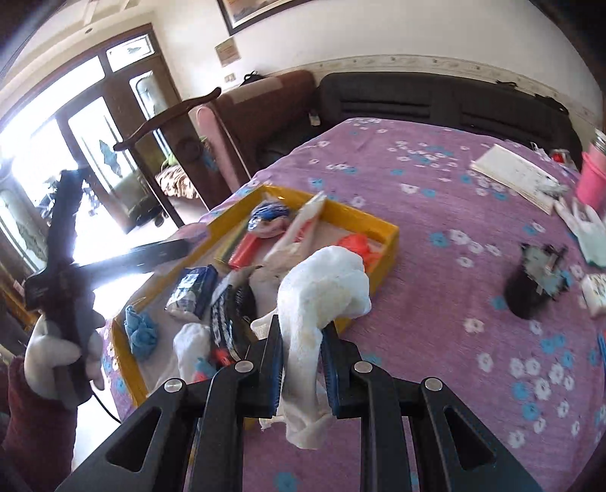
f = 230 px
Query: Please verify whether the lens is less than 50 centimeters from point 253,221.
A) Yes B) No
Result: A)
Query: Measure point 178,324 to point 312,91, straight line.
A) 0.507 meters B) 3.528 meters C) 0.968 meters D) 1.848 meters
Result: D)
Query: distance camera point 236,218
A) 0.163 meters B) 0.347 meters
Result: B)
